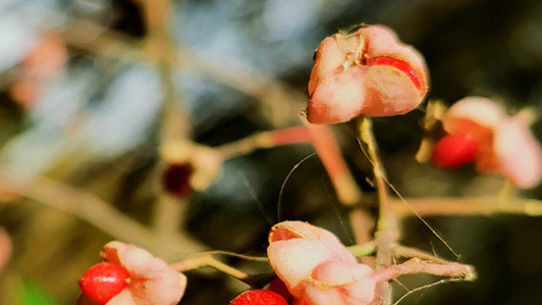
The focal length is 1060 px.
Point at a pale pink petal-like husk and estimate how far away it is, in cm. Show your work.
Pixel: (362, 79)
Edge pixels: (309, 89), (426, 64)
Apparent size = √((426 − 309)² + (89 − 64)²) = 120 px
Actual size ≈ 1.1 cm
Distance = focal length × actual size / apparent size = 1060 × 1.1 / 120 = 9.7 cm
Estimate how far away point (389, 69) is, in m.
0.096
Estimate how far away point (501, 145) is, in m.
0.120
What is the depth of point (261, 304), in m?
0.095
